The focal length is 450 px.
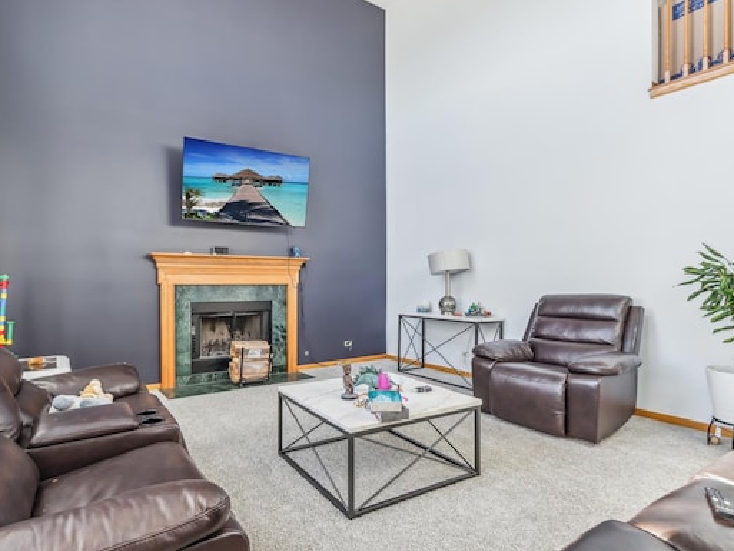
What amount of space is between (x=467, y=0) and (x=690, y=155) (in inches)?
116

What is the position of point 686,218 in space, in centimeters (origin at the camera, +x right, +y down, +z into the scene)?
(233, -42, 342)

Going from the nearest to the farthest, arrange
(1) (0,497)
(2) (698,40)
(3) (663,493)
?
(1) (0,497) < (3) (663,493) < (2) (698,40)

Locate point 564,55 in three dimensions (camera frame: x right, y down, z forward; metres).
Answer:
(1.76, -1.98, 4.13)

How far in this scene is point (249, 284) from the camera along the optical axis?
476 centimetres

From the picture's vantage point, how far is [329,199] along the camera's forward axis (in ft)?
17.8

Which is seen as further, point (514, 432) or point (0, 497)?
point (514, 432)

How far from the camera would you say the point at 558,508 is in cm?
216

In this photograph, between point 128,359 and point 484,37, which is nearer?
point 128,359

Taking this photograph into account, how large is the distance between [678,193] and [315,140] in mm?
3624

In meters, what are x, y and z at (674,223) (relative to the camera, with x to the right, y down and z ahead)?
(2.28, -0.38, 3.47)

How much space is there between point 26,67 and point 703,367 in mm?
5815

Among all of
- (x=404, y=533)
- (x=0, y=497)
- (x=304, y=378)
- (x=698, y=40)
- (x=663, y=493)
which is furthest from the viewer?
(x=304, y=378)

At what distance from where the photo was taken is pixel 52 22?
3.75m

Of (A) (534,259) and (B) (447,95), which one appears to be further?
(B) (447,95)

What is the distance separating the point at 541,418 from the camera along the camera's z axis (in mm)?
3105

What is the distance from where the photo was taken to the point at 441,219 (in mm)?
5219

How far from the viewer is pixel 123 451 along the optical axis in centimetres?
172

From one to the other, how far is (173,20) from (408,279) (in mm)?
3813

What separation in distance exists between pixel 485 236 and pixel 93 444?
3.99 meters

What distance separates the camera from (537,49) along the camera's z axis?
14.3 feet

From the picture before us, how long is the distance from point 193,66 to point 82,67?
3.39 feet

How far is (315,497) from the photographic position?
221 centimetres
